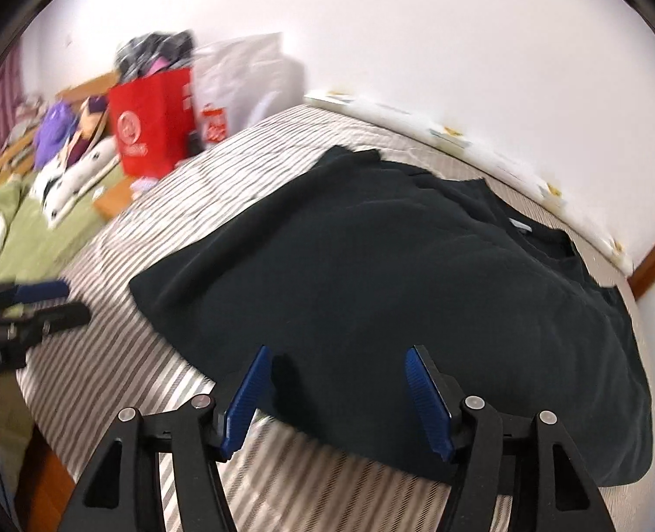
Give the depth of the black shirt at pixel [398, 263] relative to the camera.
Looks like 196 millimetres.
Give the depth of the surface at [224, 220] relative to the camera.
Looks like 267 millimetres.
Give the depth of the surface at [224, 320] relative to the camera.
Looks like 170 millimetres.
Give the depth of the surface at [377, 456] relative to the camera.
Looks like 123 millimetres.
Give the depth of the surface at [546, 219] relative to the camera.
Looks like 384 millimetres.
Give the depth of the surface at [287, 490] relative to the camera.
Looks like 122 millimetres.
